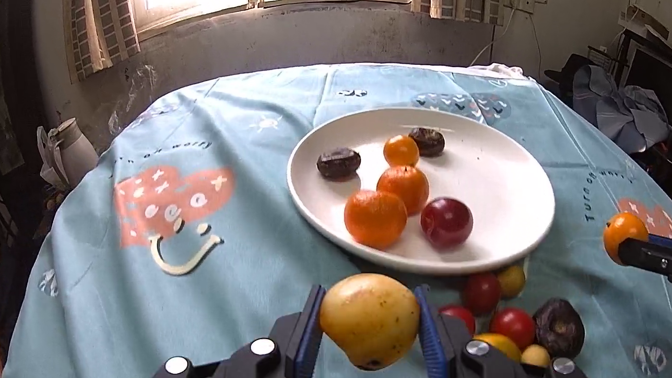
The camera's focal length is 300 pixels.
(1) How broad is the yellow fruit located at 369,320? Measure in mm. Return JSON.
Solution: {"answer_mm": 33}
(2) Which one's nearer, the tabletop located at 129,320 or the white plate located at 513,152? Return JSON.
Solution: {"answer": "tabletop"}
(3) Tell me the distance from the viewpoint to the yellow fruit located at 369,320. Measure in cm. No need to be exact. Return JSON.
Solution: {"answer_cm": 10}
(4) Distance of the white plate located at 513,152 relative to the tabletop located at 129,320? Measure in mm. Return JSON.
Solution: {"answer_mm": 409}
